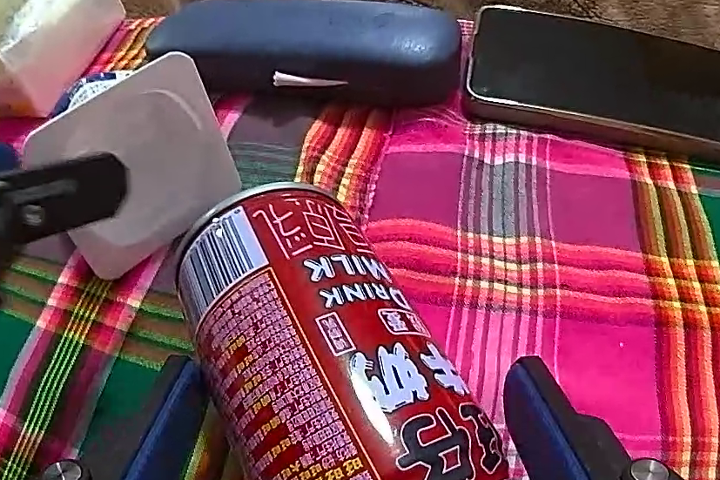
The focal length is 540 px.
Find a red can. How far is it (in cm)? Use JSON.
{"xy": [368, 454], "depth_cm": 8.6}
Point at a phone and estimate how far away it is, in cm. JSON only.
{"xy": [537, 69], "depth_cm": 21.1}
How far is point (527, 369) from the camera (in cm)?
10.5
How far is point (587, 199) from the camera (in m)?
0.176
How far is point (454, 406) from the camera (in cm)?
9.4
